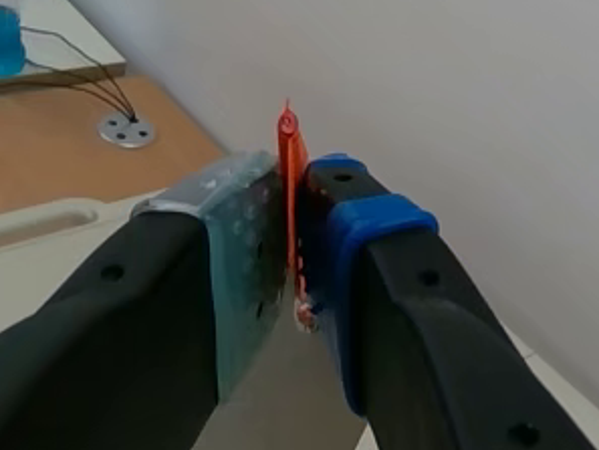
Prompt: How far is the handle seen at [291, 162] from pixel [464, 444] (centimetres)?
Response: My estimate is 7.0 centimetres.

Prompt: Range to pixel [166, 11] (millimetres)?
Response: 1096 millimetres or so.

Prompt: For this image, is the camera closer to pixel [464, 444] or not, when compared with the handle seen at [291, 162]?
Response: Yes

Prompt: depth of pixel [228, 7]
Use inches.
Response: About 39.0 inches.

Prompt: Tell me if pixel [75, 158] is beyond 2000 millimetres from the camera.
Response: No

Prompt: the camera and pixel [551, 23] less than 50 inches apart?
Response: Yes

